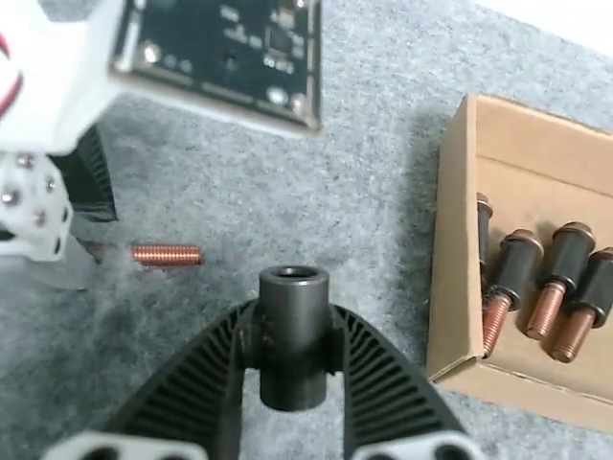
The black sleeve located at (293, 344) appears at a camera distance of eleven centimetres.
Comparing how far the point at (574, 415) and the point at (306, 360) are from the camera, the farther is the point at (574, 415).
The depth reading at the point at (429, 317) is twenty centimetres.
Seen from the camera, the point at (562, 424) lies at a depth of nineteen centimetres.
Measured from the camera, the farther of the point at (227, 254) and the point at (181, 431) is the point at (227, 254).
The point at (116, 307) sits seventeen centimetres from the camera.
